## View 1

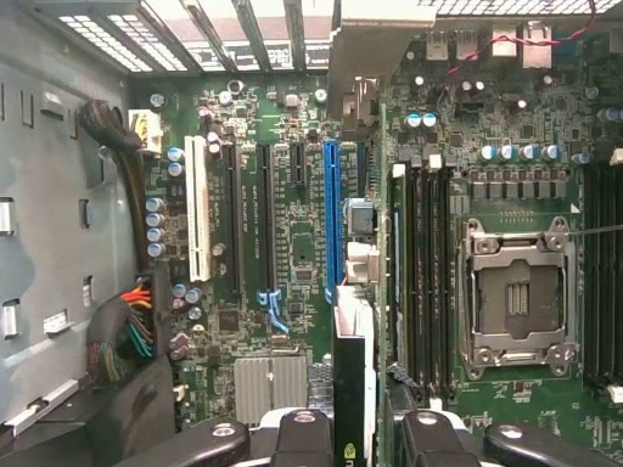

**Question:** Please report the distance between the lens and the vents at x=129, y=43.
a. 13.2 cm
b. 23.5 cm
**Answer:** b. 23.5 cm

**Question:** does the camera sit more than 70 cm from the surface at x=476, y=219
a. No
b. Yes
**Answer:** a. No

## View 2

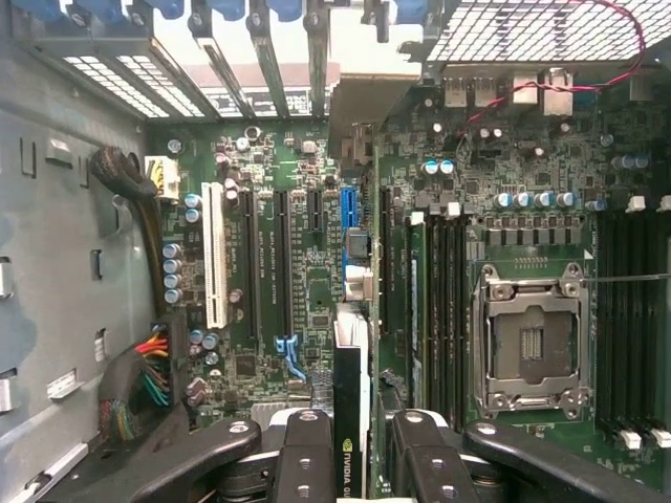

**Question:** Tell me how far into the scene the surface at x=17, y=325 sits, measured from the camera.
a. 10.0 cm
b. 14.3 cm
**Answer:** b. 14.3 cm

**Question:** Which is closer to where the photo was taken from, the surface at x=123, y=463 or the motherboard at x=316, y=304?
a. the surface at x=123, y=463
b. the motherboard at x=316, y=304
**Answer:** a. the surface at x=123, y=463

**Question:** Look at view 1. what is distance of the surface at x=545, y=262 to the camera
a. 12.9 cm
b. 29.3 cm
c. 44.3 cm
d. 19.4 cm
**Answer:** b. 29.3 cm

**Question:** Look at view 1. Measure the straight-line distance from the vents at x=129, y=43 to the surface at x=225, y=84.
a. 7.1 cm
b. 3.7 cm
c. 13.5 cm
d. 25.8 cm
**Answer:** a. 7.1 cm

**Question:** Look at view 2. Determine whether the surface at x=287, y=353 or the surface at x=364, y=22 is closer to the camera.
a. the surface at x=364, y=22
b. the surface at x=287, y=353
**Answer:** a. the surface at x=364, y=22

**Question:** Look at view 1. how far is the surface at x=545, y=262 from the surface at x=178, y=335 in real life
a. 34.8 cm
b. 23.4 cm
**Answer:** b. 23.4 cm

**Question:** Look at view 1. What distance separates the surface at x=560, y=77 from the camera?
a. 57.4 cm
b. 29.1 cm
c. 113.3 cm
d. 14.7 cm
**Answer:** b. 29.1 cm

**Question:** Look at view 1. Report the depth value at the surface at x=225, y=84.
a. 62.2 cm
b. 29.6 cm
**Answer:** b. 29.6 cm

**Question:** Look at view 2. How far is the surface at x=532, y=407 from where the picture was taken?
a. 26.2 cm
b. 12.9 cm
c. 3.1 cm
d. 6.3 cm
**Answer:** a. 26.2 cm

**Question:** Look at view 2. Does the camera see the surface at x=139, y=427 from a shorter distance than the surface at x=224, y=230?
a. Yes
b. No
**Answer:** a. Yes

